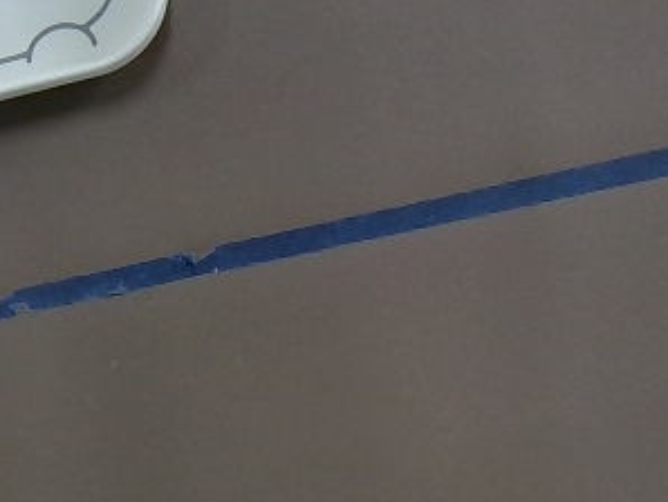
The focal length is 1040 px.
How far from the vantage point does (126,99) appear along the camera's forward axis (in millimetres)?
398

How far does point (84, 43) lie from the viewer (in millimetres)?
399

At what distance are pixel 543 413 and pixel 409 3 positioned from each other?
0.517 ft

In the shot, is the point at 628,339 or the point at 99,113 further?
the point at 99,113

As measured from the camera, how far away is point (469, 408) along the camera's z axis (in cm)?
36.9

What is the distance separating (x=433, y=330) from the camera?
373 mm

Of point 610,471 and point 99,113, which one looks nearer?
point 610,471

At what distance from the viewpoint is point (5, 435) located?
15.43 inches

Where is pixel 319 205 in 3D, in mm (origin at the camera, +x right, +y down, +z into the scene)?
(-5, -17, 383)

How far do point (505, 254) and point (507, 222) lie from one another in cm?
1.1

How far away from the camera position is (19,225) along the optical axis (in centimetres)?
39.9

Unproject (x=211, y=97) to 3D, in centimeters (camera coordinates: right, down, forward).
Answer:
(-4.6, -5.8, 39.3)

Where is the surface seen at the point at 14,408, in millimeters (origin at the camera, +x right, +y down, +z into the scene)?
(-121, 60, 392)

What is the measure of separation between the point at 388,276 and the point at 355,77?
7.5cm

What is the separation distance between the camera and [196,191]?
39.0cm

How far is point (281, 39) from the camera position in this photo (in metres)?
0.391

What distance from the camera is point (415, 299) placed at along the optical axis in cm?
37.5

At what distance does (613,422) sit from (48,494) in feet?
0.686

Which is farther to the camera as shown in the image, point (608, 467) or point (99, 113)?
point (99, 113)

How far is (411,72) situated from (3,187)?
16.2 centimetres

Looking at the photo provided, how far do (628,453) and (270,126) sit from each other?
17.5cm
